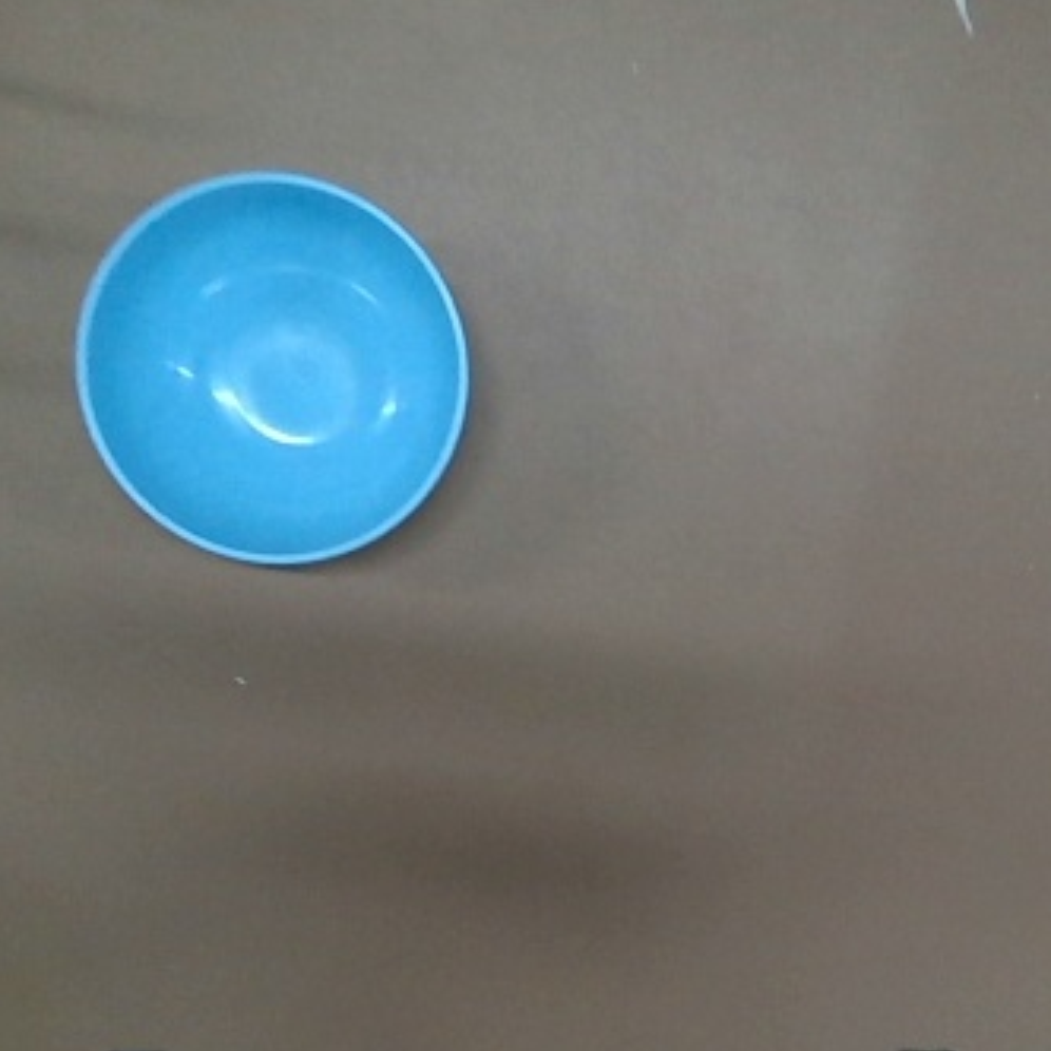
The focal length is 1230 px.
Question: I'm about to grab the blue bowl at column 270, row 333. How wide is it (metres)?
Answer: 0.136

